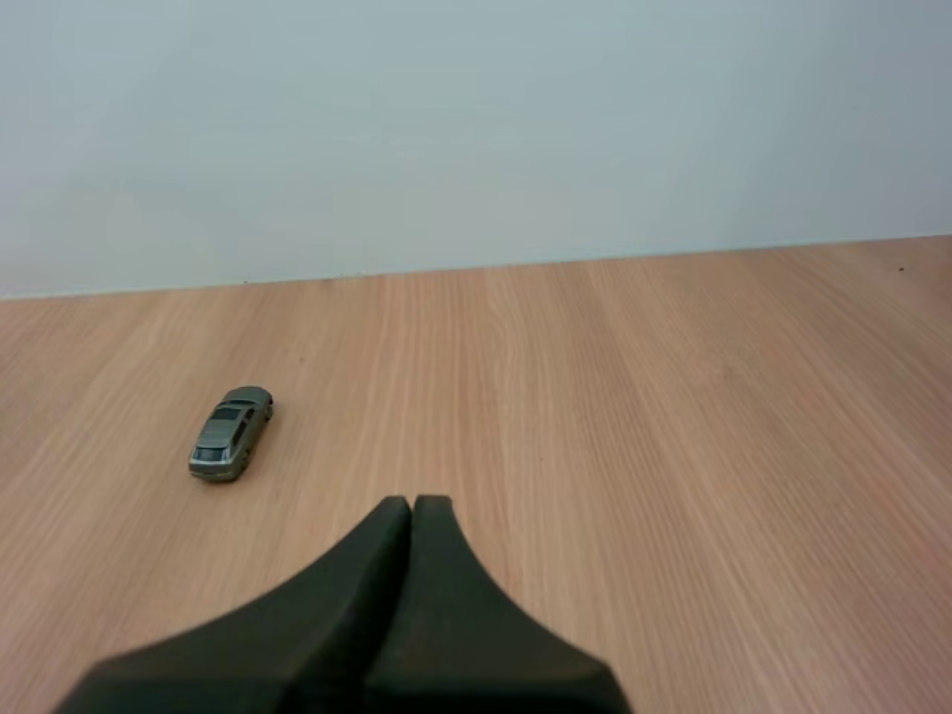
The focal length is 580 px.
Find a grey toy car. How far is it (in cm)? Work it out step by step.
Location: (229, 435)
Edge pixels: (206, 421), (255, 445)
Span in the image = √((255 − 206)² + (445 − 421)²) = 55 px
Actual span ≈ 2.8 cm
Depth = focal length × actual span / span in the image = 580 × 2.8 / 55 = 29.5 cm
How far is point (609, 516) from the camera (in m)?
0.269
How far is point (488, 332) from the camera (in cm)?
40.5
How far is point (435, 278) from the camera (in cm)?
47.5
